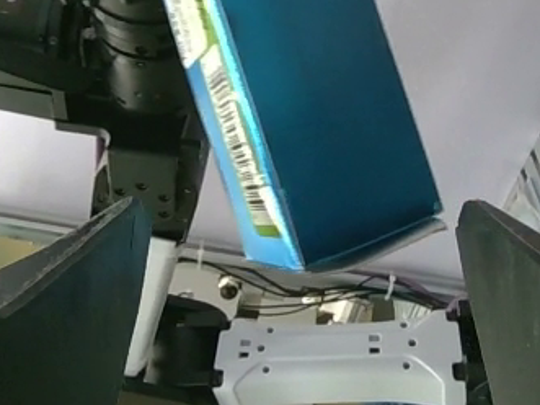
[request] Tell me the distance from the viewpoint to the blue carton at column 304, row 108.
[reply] 0.14 metres
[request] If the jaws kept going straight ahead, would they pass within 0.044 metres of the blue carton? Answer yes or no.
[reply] yes
